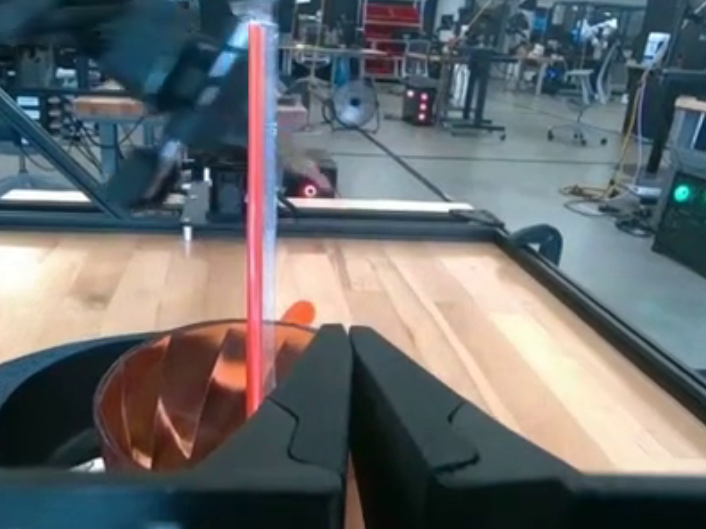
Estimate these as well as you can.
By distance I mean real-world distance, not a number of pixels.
- d(the spot at (127,254), the spot at (131,299)): 13 cm.
- d(the spot at (553,99), the spot at (438,16)): 115 cm.
- d(the spot at (562,29), the spot at (363,431)): 522 cm.
